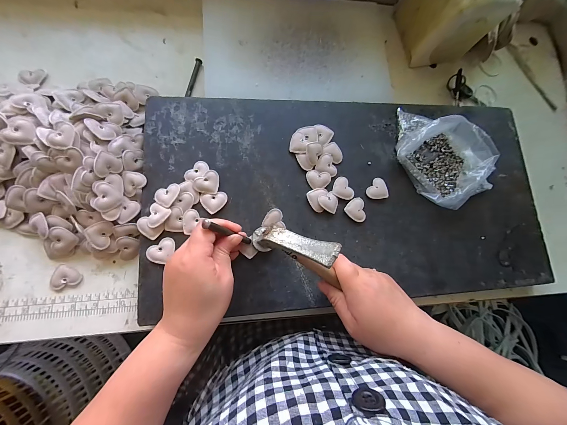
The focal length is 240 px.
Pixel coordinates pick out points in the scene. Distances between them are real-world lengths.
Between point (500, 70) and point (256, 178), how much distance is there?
520 mm

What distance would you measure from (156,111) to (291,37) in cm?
24.0

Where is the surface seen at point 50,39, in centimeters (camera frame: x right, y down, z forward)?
(-33.6, -25.0, 34.9)

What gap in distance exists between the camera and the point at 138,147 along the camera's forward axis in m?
0.331

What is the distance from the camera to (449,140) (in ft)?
1.209

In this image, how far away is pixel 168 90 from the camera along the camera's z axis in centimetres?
36.4

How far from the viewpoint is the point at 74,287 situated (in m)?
0.303

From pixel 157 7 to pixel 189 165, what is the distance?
0.279 meters

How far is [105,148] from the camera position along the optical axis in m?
0.297

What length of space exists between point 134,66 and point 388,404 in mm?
505

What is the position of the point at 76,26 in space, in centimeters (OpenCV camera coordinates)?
(-30.9, -27.8, 36.0)

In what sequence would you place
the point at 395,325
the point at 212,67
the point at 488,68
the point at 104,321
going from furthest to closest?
the point at 488,68 → the point at 212,67 → the point at 104,321 → the point at 395,325

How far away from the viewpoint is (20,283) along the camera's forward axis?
296 millimetres

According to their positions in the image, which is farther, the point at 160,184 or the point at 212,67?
the point at 212,67

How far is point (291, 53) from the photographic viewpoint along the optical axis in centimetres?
37.9

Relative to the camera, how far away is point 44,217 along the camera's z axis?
0.957 feet

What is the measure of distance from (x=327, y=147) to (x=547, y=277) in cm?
37.4

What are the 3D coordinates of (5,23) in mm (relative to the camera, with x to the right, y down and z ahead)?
(-393, -267, 342)

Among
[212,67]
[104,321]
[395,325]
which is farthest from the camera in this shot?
[212,67]

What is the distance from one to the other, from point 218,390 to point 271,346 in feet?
0.233

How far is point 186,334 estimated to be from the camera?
0.733 feet

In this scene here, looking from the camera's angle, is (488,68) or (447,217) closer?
(447,217)

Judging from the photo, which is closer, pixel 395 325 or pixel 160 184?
pixel 395 325
